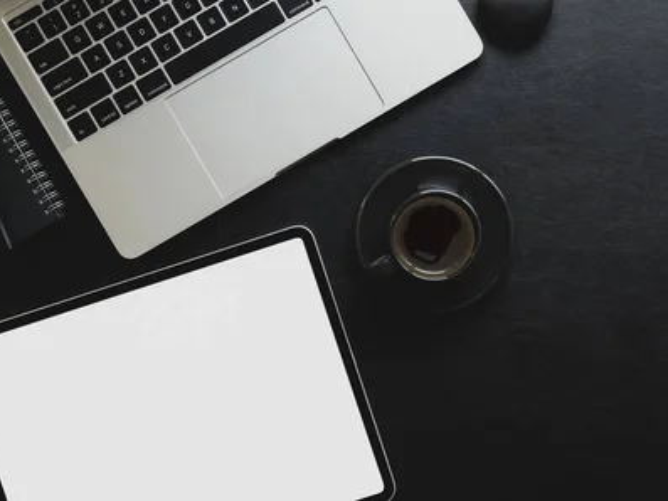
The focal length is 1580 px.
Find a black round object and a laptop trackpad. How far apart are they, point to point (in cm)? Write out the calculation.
Black round object: pixel (391, 207), depth ≈ 116.6 cm
Laptop trackpad: pixel (276, 105), depth ≈ 114.7 cm
Gap across the image ≈ 11.1 cm
Depth gap = 116.6 − 114.7 = 1.9 cm
Distance = √(gap across the image² + depth gap²) = √(11.1² + 1.9²) = 11.3 cm
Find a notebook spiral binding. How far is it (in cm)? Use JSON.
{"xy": [7, 128], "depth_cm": 114.7}
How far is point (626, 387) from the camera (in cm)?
119.6
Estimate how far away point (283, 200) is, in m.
1.176
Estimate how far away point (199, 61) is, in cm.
114.1
